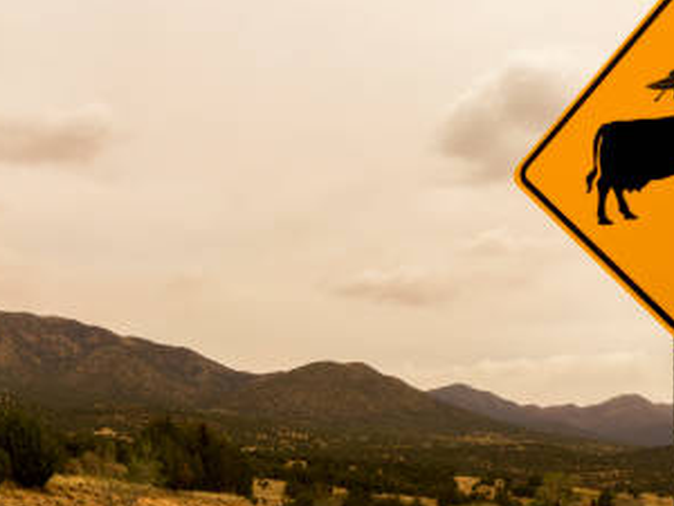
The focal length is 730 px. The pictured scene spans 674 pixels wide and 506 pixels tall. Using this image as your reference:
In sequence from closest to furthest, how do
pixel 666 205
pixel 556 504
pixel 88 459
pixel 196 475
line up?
pixel 666 205 < pixel 88 459 < pixel 196 475 < pixel 556 504

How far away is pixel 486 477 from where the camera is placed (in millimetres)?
76550

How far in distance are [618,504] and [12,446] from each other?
54860mm

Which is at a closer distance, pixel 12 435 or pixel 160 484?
pixel 12 435

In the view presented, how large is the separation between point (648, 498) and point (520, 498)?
2507 centimetres

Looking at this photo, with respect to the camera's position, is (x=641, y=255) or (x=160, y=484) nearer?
(x=641, y=255)

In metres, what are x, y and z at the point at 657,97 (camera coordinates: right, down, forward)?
(1.30, -0.62, 3.06)

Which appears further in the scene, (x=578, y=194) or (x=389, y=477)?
(x=389, y=477)

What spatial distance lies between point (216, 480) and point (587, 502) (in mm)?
42436

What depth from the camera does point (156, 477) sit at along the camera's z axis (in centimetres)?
2475

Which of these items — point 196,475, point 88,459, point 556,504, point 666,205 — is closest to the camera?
point 666,205

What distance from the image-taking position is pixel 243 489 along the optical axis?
34.8m

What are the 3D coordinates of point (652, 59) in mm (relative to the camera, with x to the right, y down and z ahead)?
(1289, -784, 3088)

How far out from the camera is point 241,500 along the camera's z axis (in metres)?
32.0

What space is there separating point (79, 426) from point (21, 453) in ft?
180

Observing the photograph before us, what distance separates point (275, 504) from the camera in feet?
118

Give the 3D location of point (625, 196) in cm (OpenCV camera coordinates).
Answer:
(118, -22, 305)

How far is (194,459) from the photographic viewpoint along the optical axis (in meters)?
34.0

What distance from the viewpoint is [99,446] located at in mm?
31363

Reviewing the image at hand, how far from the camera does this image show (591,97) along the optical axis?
3.24 meters

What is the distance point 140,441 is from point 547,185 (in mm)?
26171

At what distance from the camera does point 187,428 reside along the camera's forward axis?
122 feet

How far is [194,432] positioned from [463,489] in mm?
35583
